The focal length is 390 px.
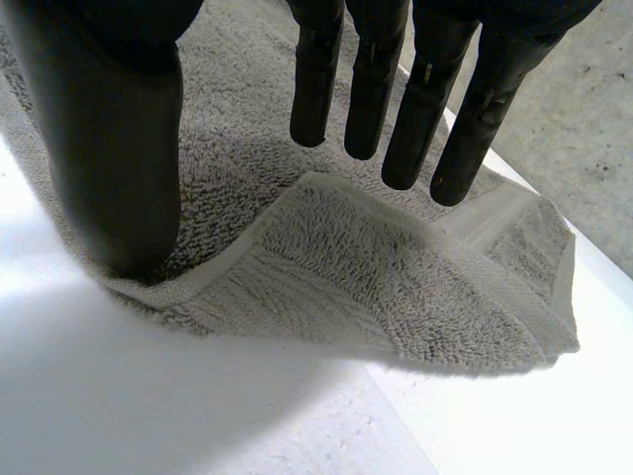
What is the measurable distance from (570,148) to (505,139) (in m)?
0.087

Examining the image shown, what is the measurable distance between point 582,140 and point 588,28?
14.5 centimetres

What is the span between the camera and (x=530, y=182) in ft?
1.887

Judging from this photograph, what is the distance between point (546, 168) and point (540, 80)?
0.126m

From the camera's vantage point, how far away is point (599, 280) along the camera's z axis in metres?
0.420

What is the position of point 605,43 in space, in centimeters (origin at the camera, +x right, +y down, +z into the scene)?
(38.0, -24.8, 50.1)

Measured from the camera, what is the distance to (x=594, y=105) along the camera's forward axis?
515 mm

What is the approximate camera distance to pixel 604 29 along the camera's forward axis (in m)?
0.501

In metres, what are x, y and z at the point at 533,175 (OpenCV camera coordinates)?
(0.326, -0.087, 0.572)

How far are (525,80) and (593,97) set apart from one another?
0.300 feet

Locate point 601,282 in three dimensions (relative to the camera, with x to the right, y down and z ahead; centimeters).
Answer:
(31.3, 5.2, 41.9)

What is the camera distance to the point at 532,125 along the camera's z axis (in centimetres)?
56.6

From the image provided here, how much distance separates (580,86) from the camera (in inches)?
20.61

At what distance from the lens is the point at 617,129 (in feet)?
1.651

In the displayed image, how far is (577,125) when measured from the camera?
531mm

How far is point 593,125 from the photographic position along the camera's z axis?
51.8 centimetres
